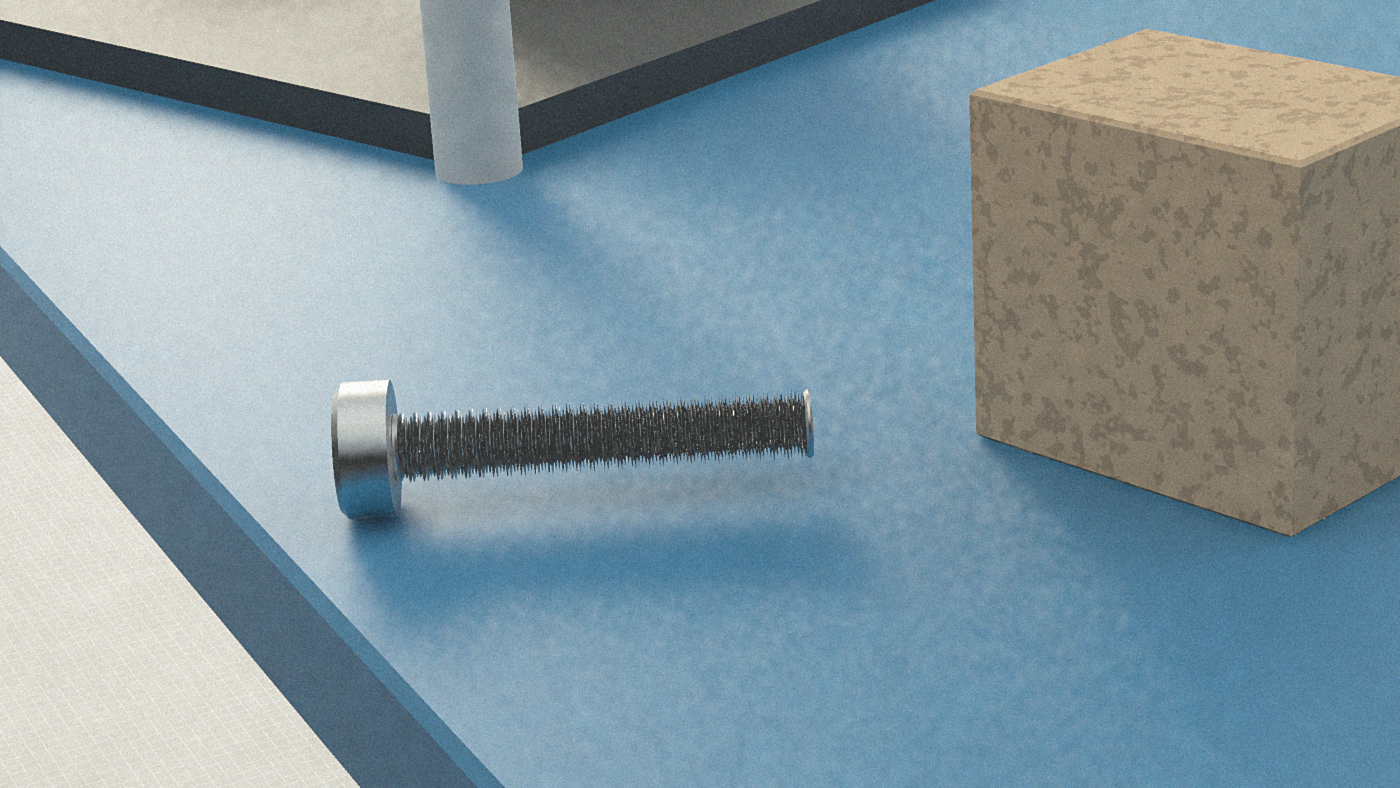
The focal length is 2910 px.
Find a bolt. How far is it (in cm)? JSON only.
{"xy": [457, 444], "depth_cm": 47.9}
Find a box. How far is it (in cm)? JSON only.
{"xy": [1192, 273], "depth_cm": 45.7}
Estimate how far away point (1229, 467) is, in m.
0.463
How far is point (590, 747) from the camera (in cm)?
40.9
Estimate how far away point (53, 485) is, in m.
2.128
